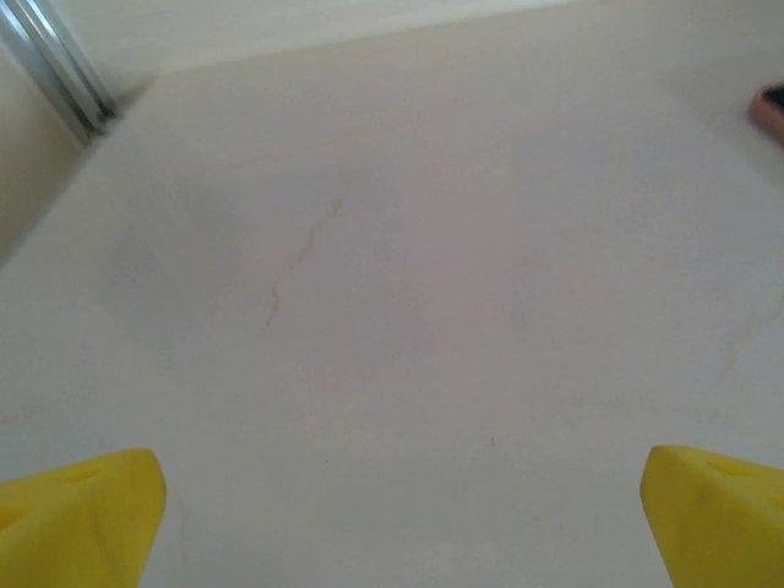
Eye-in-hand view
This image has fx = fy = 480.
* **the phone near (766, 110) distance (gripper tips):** 26.7 centimeters
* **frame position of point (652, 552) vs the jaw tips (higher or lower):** lower
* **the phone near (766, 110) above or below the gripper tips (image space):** above
